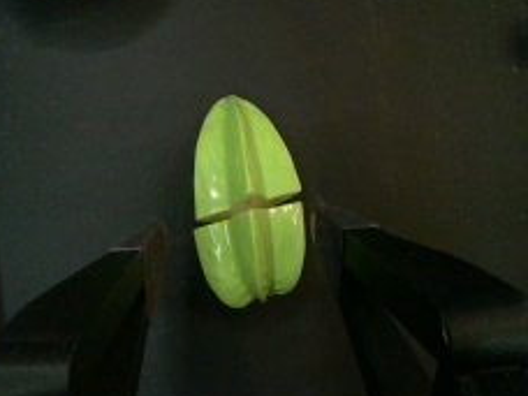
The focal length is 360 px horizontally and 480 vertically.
### I'd like to know the width of the starfruit. Give it in millimeters. Digits only.
51

### What's the range from the camera to the starfruit? Give it in millimeters. Digits only.
156

